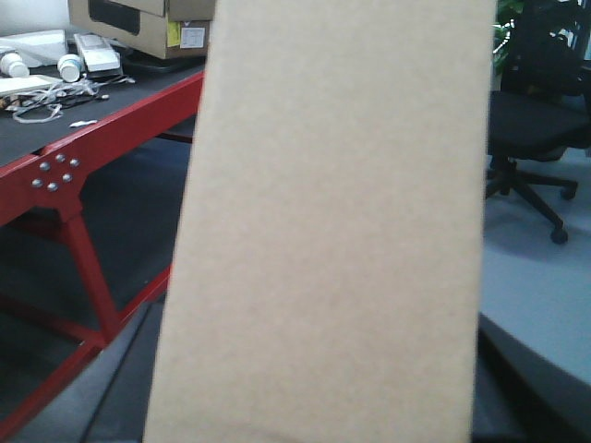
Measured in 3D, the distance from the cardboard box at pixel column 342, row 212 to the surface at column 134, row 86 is 1191 millimeters.
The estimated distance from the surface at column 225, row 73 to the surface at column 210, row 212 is 24 millimeters.
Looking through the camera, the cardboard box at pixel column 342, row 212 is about 75 millimeters away.
